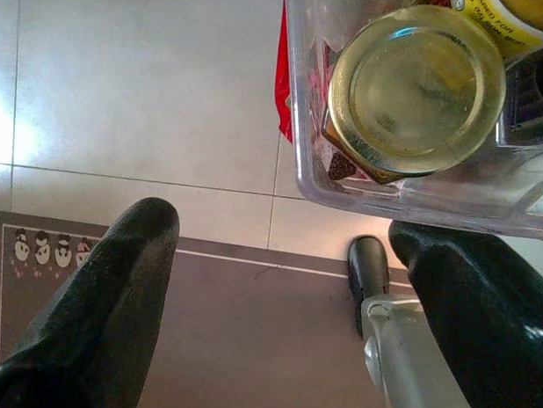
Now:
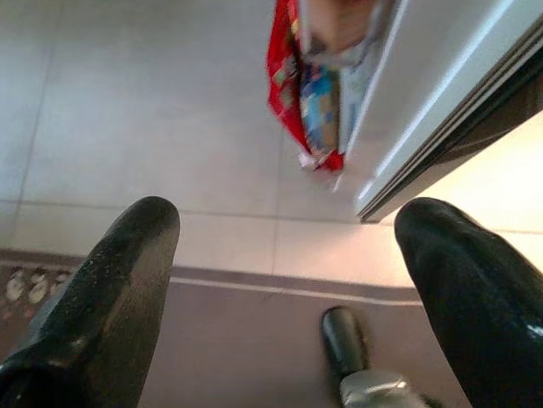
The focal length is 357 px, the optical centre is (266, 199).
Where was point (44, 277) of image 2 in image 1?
[47, 241]
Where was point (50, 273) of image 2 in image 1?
[52, 238]
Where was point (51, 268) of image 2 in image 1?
[52, 233]
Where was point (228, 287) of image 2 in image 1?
[224, 259]
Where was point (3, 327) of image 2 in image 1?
[17, 284]
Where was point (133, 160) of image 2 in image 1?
[122, 124]
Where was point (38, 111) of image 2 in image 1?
[15, 62]
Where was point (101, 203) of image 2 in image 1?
[94, 170]
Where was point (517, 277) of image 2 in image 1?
on the gripper
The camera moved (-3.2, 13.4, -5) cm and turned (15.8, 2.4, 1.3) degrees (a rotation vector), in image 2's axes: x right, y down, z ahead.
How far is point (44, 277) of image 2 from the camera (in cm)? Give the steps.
Same point in image 1: (47, 241)
Lens distortion: small
Without the rotation = (47, 241) rotated by (-15.8, -2.4, -1.3) degrees = (10, 356)
Disparity in y = 356 − 277 = 79 px
Pixels from centre = 356 − 199 = 157 px
Depth = (focal length × move down − pixels from centre × move ahead) / disparity = (357 × 13.4 − 157 × (-5)) / 79 = (4783.8 − (-785)) / 79 = 5568.8 / 79 = 70.5 cm
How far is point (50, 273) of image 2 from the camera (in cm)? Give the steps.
Same point in image 1: (52, 238)
Lens distortion: small
Without the rotation = (52, 238) rotated by (-15.8, -2.4, -1.3) degrees = (16, 352)
Disparity in y = 352 − 273 = 79 px
Pixels from centre = 352 − 199 = 153 px
Depth = (focal length × move down − pixels from centre × move ahead) / disparity = (357 × 13.4 − 153 × (-5)) / 79 = (4783.8 − (-765)) / 79 = 5548.8 / 79 = 70.2 cm
